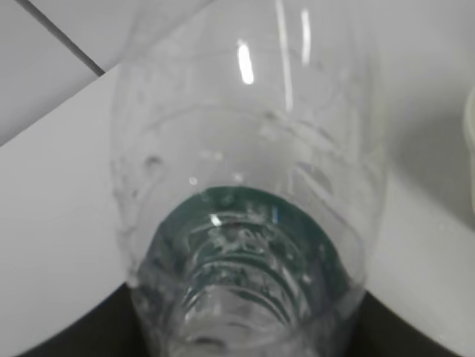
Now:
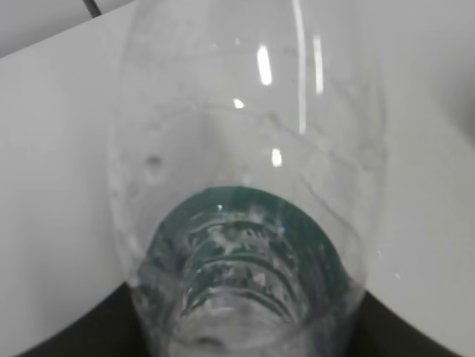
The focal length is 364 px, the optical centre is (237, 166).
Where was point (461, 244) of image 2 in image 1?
[404, 235]
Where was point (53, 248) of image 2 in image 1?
[78, 263]
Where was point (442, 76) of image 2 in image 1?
[395, 76]
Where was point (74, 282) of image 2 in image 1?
[92, 289]
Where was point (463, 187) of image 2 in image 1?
[409, 180]
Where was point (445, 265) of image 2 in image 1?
[388, 256]
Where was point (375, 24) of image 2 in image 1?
[335, 35]
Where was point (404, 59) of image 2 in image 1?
[359, 65]
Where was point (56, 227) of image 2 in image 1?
[80, 246]
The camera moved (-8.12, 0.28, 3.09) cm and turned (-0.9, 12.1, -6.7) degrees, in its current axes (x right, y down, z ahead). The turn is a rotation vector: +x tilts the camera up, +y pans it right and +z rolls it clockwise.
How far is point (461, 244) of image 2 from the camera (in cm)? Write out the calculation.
Same point in image 1: (404, 235)
Lens distortion: small
Corrected for the turn = (404, 235) rotated by (0.9, -12.1, 6.7) degrees = (310, 238)
Shift in x = 310 - 461 = -151 px
Pixels from centre = 310 - 237 = 73 px
Depth = (focal length * move right - pixels from centre * move ahead) / shift = (364 * (-8.12) - 73 * 3.09) / (-151) = (-2955.68 - 225.57) / (-151) = -3181.25 / (-151) = 21.1 cm
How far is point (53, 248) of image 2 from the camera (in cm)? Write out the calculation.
Same point in image 1: (78, 263)
Lens distortion: small
Corrected for the turn = (78, 263) rotated by (0.9, -12.1, 6.7) degrees = (-35, 243)
Shift in x = -35 - 53 = -88 px
Pixels from centre = -35 - 237 = -272 px
Depth = (focal length * move right - pixels from centre * move ahead) / shift = (364 * (-8.12) - (-272) * 3.09) / (-88) = (-2955.68 - (-840.48)) / (-88) = -2115.2 / (-88) = 24.0 cm
